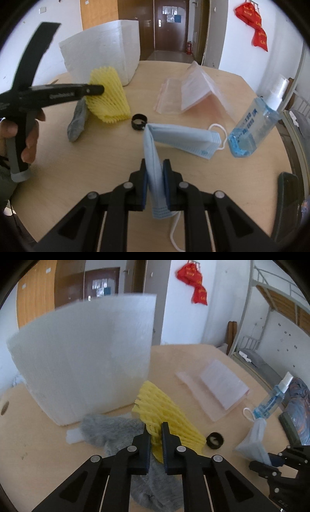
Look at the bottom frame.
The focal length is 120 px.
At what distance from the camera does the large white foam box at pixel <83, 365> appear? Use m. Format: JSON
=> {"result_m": 0.114}
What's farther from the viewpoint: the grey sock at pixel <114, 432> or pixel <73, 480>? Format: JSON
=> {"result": "grey sock at pixel <114, 432>"}
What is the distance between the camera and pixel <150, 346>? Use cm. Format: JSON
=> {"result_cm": 14.4}
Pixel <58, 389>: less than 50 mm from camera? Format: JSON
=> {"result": false}
